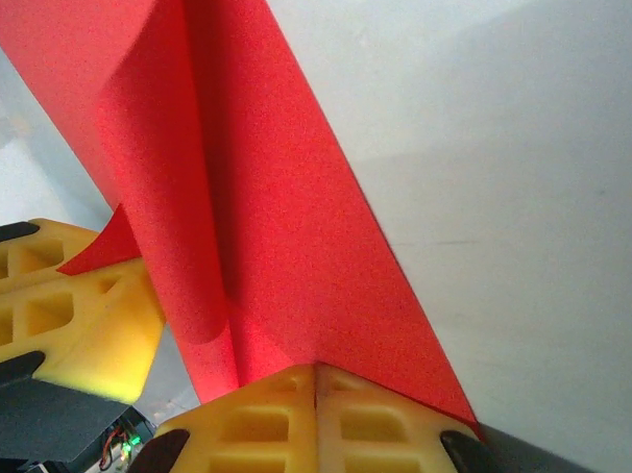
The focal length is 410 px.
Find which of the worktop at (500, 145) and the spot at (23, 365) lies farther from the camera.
The spot at (23, 365)
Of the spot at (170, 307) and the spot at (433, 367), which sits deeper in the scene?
The spot at (170, 307)
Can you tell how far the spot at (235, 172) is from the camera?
0.074 metres
